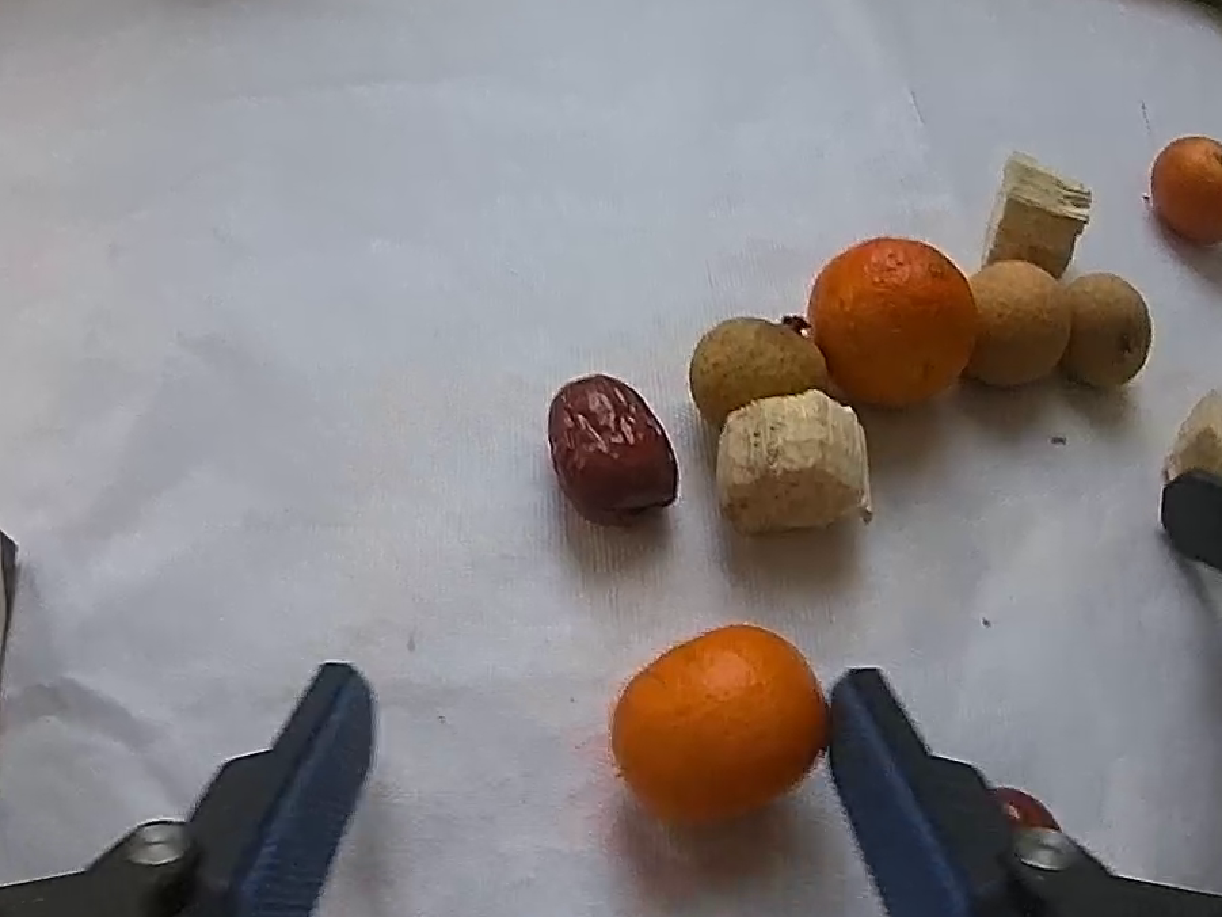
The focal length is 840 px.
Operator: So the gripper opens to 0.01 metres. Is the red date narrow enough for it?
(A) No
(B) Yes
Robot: A
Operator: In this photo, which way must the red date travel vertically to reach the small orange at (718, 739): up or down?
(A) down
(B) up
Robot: A
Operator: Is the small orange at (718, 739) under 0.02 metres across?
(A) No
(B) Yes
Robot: A
